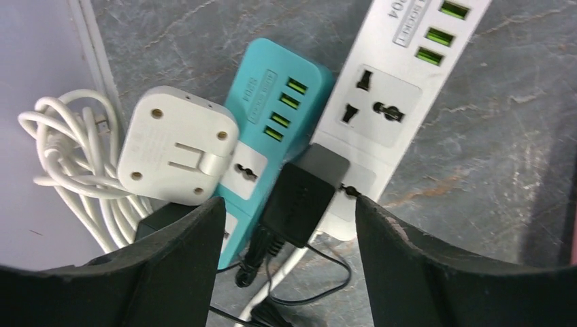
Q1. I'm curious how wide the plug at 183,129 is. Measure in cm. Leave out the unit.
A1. 5.8

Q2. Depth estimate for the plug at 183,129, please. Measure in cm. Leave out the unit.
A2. 16.1

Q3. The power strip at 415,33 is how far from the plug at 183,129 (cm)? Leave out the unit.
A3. 12.8

